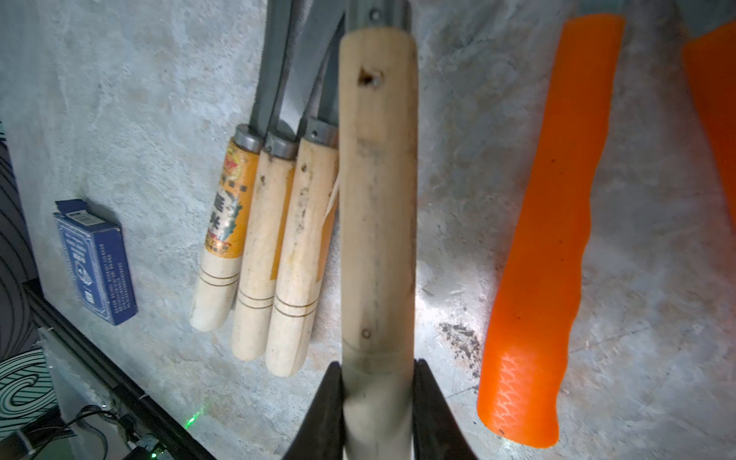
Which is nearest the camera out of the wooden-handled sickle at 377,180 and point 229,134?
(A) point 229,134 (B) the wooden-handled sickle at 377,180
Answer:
(B) the wooden-handled sickle at 377,180
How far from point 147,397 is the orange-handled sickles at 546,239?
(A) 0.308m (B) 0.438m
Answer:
(B) 0.438m
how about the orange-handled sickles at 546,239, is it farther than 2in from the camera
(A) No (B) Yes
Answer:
(B) Yes
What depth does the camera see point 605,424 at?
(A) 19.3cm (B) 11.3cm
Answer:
(B) 11.3cm
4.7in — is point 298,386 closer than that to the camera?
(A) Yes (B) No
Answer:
(B) No
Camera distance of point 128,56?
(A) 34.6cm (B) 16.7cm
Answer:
(B) 16.7cm
